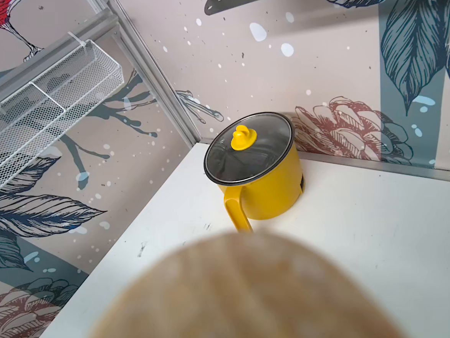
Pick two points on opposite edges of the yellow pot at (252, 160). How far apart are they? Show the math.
Real size ≈ 17.3 cm
Opposite edges: (235, 123), (283, 212)
Size in the image = √((283 − 235)² + (212 − 123)²) = 101 px
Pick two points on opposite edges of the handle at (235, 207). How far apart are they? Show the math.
Real size ≈ 7.7 cm
Opposite edges: (231, 186), (241, 231)
Size in the image = √((241 − 231)² + (231 − 186)²) = 46 px
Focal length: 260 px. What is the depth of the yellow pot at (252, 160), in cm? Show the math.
Depth = focal length × real size / size in the image = 260 × 17.3 / 101 = 44.5 cm
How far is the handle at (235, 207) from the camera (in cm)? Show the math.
Depth = focal length × real size / size in the image = 260 × 7.7 / 46 = 43.5 cm
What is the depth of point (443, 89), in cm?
37.0
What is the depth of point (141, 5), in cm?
55.5
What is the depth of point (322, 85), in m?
0.470
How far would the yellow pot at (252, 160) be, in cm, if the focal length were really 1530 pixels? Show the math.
Depth = focal length × real size / size in the image = 1530 × 17.3 / 101 = 262.1 cm
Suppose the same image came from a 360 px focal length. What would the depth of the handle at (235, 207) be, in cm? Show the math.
Depth = focal length × real size / size in the image = 360 × 7.7 / 46 = 60.3 cm
